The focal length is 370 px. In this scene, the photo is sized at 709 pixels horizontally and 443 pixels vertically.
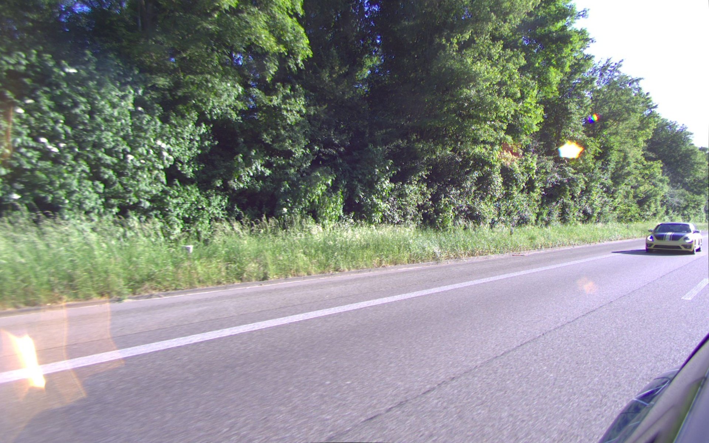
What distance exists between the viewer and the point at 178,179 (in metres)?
11.1

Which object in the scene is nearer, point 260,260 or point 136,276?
point 136,276

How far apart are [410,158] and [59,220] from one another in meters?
13.8

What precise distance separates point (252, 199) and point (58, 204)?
6.36m

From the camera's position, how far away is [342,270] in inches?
398

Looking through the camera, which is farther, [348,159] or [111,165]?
[348,159]

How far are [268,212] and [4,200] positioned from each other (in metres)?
7.44

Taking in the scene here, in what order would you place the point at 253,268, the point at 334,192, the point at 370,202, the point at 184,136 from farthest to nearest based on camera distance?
1. the point at 370,202
2. the point at 334,192
3. the point at 184,136
4. the point at 253,268

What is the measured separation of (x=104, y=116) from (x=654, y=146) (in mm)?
88097

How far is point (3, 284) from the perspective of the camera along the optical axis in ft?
19.2

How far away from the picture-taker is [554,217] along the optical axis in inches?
1117

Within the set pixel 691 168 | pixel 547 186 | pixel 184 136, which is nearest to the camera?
pixel 184 136

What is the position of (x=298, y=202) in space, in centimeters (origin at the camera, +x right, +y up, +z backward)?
(-176, 49, -1266)

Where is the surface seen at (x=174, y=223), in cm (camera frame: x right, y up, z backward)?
(-476, -17, -998)

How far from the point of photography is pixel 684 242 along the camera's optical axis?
664 inches

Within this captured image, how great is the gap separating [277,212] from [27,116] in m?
6.58

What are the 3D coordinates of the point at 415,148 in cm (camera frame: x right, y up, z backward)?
(302, 301, -1671)

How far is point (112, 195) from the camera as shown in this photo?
9.19 meters

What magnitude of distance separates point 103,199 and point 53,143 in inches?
59.5

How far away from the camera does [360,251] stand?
428 inches

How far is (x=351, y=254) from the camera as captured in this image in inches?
419

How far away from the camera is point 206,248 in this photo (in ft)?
29.1
